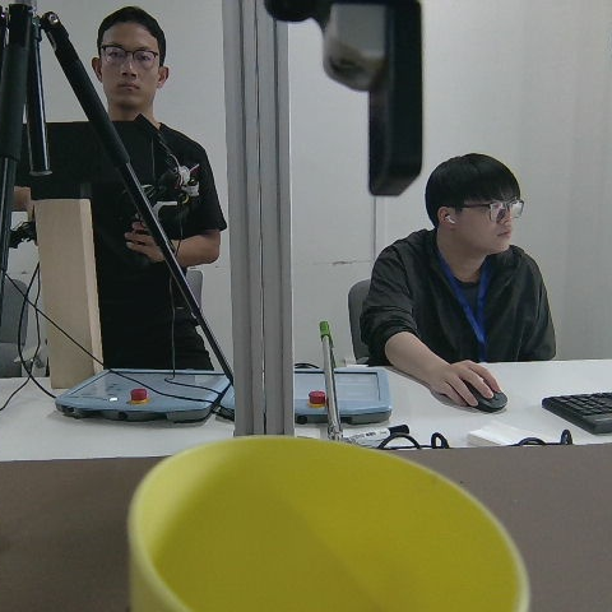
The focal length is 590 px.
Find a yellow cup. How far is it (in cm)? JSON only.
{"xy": [264, 523], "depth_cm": 14.1}
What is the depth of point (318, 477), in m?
0.14
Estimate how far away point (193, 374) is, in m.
1.22
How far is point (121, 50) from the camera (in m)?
1.38
